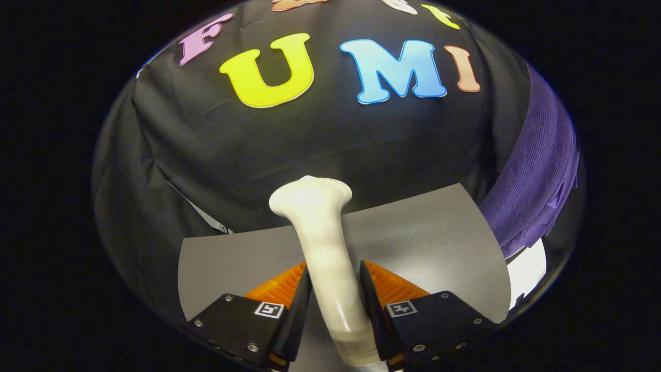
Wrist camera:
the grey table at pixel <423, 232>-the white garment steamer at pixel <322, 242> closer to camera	The white garment steamer.
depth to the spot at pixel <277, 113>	46.2 centimetres.
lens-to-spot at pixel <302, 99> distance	44.9 centimetres.
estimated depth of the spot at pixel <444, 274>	14.1 centimetres.
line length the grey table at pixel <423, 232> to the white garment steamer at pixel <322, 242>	12.6 centimetres.
